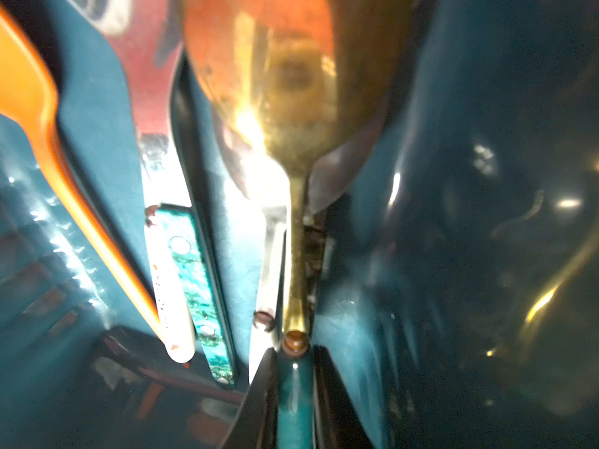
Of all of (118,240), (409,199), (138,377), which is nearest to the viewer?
(409,199)

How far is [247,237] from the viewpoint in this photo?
0.089m

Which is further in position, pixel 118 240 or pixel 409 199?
pixel 118 240

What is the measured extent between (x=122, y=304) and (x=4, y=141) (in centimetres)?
8.0

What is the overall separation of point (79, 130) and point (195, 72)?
0.060 meters

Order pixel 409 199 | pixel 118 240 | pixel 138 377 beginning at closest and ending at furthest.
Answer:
pixel 409 199
pixel 118 240
pixel 138 377

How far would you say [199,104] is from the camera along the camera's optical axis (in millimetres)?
66

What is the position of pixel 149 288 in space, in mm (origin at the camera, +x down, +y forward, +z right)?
(28, 118, -71)

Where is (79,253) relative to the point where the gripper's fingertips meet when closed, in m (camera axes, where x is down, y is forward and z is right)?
(-0.036, 0.017, -0.099)

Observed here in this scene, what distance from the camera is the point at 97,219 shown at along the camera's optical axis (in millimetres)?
94

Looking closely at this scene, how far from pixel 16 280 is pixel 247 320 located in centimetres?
9.3

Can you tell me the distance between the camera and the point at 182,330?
0.370 ft

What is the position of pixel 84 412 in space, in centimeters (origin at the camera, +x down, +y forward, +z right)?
(8.9, 12.8, -10.9)

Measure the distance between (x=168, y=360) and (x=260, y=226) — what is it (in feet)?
0.382

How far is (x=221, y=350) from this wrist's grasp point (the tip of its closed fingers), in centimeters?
4.3

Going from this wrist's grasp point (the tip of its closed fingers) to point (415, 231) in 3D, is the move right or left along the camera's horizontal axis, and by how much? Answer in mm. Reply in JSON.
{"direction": "right", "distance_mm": 33}

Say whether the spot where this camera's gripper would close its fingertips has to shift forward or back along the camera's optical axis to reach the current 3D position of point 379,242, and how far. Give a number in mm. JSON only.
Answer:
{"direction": "back", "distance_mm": 20}

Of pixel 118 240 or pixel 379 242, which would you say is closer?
pixel 379 242

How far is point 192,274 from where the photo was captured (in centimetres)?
9.0

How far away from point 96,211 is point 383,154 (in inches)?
4.12

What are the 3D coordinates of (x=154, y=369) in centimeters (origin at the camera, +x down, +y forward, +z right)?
(8.1, 15.1, -8.7)

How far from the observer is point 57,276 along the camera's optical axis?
112 millimetres

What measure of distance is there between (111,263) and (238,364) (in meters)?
0.076

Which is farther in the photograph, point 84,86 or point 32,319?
point 32,319

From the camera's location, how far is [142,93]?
2.38 inches

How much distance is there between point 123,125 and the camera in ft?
0.251

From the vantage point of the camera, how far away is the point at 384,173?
6.5 centimetres
